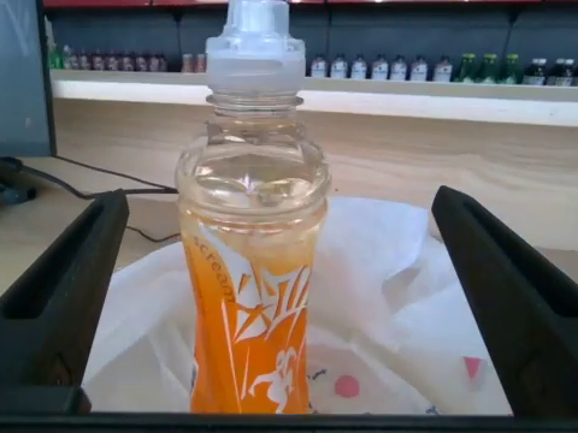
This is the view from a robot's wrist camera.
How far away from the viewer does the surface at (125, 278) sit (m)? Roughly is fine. 0.22
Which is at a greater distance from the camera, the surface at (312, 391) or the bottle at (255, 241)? surface at (312, 391)
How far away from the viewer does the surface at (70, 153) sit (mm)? 492
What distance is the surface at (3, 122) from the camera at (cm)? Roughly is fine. 34
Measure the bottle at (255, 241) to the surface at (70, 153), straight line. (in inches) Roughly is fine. 18
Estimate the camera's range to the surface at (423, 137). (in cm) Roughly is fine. 41
